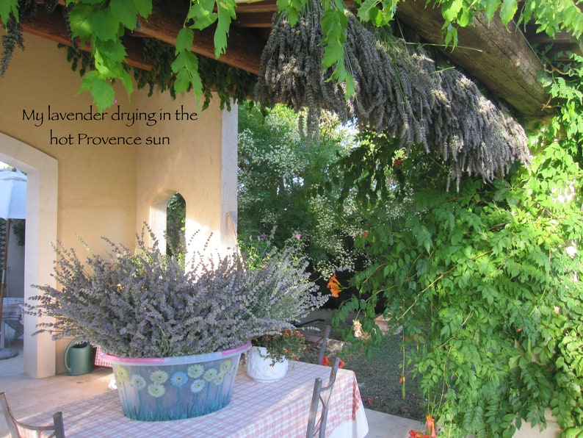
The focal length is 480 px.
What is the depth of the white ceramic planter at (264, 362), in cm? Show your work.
Edges: (245, 364), (288, 364)
Actual size ~ 17.8 cm
Size in pixels = 288 - 245 = 43 px
Depth = focal length * actual size / size in pixels = 480 * 17.8 / 43 = 198.7 cm
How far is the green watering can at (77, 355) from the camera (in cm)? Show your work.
Edges: (76, 338), (76, 375)
Actual size ~ 33.8 cm
Size in pixels = 375 - 338 = 37 px
Depth = focal length * actual size / size in pixels = 480 * 33.8 / 37 = 438.5 cm
